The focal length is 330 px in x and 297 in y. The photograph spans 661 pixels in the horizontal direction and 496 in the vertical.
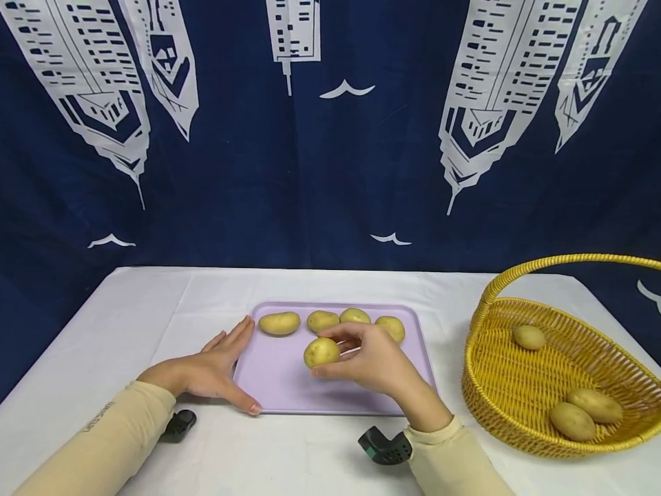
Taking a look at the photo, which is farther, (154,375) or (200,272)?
(200,272)

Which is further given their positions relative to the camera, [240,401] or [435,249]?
[435,249]

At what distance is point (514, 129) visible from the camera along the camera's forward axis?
1.576 ft

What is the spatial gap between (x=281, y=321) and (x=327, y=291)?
0.143 m

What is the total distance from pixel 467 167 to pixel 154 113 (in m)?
0.487

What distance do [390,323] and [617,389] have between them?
1.123 feet

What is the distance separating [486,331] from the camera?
1.862 ft

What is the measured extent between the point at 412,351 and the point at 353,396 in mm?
129

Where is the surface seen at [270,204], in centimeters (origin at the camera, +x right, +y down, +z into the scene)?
(-10.7, -8.6, 59.0)

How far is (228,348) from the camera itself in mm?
499

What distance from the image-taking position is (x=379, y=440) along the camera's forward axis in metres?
0.354

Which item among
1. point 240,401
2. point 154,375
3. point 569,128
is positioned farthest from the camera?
point 569,128

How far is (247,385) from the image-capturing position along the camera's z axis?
1.578 ft

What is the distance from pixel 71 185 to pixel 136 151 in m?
0.126

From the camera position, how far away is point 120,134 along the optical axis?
1.690 feet

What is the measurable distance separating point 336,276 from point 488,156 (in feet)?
1.241

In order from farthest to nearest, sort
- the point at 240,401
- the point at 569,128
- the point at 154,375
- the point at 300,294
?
the point at 300,294, the point at 569,128, the point at 240,401, the point at 154,375

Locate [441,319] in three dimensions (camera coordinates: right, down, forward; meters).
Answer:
(0.205, 0.146, 0.601)

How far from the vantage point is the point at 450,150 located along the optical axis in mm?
523

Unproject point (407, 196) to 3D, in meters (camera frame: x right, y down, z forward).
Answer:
(0.140, -0.103, 0.595)

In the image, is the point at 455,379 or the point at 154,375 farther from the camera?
the point at 455,379

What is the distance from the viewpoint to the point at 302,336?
56.7cm

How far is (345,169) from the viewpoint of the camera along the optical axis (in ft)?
1.826
